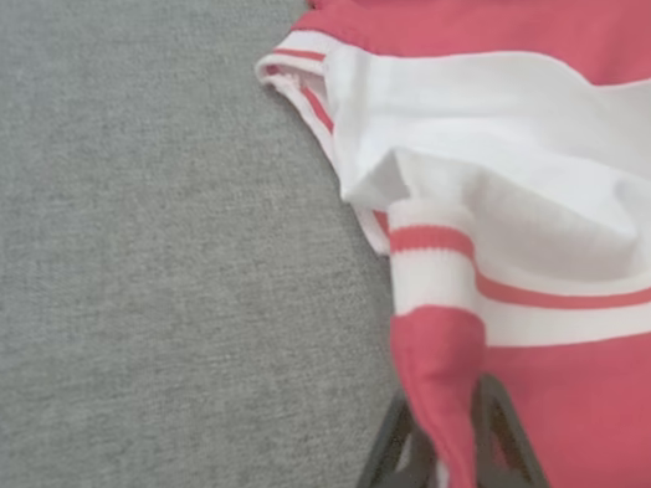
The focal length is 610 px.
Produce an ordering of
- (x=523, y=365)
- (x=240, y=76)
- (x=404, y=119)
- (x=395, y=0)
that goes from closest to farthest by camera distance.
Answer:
1. (x=523, y=365)
2. (x=404, y=119)
3. (x=240, y=76)
4. (x=395, y=0)

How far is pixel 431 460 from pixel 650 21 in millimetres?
209

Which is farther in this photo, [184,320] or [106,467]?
[184,320]

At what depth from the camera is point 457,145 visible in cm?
16.0

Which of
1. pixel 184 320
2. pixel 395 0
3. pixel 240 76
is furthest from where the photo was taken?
pixel 395 0

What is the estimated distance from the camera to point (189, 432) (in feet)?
0.416

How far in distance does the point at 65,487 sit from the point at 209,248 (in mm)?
61

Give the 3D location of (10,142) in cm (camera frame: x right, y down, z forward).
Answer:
(-8.0, -2.5, 18.1)

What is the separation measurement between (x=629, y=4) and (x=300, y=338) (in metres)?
0.185

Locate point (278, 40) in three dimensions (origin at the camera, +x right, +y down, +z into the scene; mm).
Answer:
(-13, -65, 215)

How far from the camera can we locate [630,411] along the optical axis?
0.110 m

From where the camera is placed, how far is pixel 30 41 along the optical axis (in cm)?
21.3

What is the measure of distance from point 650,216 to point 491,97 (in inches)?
2.36

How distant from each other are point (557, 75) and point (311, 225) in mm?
88

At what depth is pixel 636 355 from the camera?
118 millimetres

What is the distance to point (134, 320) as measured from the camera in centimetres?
14.3

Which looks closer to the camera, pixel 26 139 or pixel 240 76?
pixel 26 139

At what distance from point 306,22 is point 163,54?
45 millimetres

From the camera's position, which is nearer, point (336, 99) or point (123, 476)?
point (123, 476)

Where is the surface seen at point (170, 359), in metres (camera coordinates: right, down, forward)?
(-0.033, 0.025, 0.137)

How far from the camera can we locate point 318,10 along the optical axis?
0.709 ft

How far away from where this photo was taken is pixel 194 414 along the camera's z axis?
0.129 metres

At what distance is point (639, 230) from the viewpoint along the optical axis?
13.3cm
